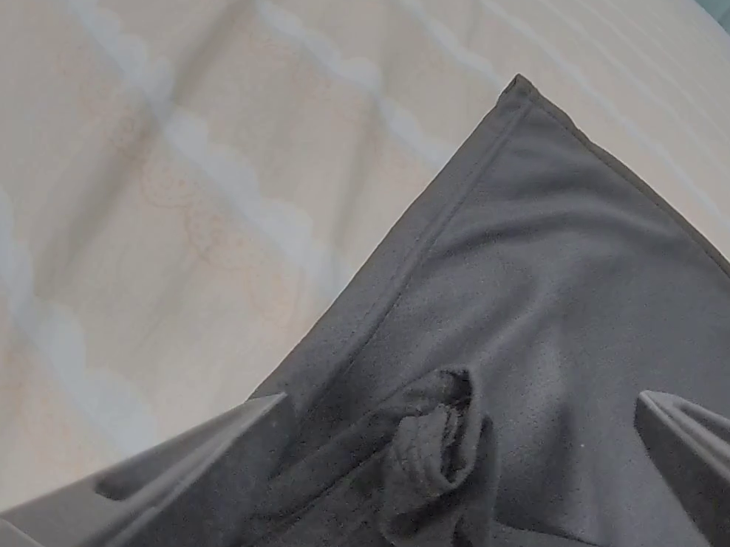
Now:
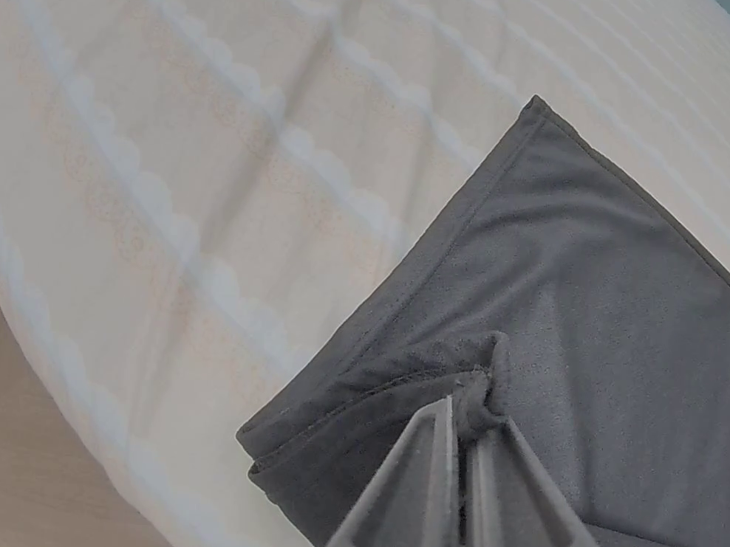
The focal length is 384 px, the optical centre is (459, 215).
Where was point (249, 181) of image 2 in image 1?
[112, 191]
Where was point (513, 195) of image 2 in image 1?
[494, 203]
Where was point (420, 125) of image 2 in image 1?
[363, 110]
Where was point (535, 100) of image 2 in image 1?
[518, 81]
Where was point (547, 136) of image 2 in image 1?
[535, 126]
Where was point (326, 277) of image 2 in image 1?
[214, 334]
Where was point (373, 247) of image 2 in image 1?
[287, 286]
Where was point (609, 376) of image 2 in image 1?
[634, 444]
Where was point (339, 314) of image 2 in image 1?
[233, 392]
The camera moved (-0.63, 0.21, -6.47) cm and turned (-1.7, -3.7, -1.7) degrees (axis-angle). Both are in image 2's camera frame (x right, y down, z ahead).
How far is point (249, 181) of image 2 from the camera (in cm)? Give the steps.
Match in image 1: (112, 191)
Lens distortion: too large to triangulate
Depth by eye ≈ 17.3 cm
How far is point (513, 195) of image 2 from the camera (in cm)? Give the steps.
Match in image 1: (494, 203)
Lens distortion: small
With the camera's turn undone = (494, 203) rotated by (1.7, 3.7, 1.7) degrees = (520, 193)
Shift in x = 520 - 513 = 7 px, too small to triangulate
Depth by eye ≈ 22.9 cm
